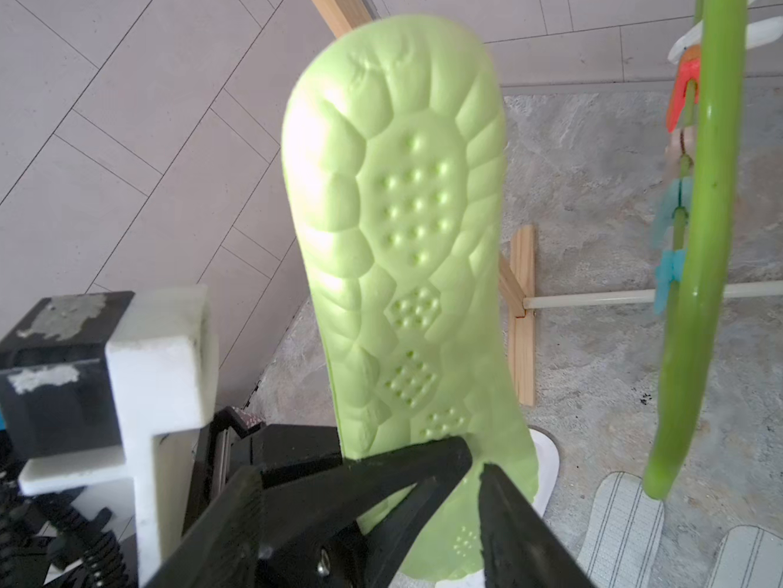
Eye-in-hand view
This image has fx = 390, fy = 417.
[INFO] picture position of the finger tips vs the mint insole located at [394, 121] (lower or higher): lower
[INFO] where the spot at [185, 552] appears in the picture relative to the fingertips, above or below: below
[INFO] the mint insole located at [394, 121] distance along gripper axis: 1.5in
